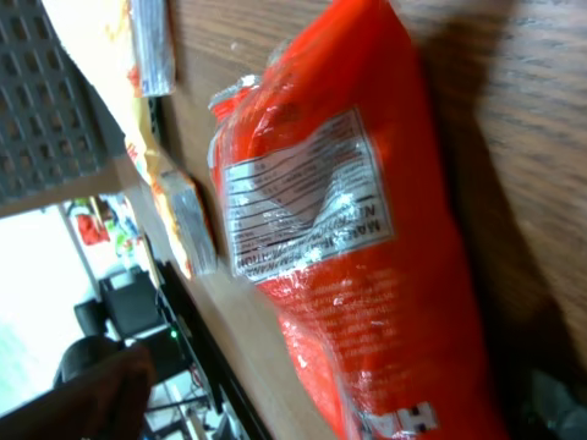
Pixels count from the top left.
In the wrist camera image, what side-to-side and up-down translation aligns the tool tip with the snack bag at (345, 238)? Answer in millimeters. Roughly is fine.
4 right; 34 up
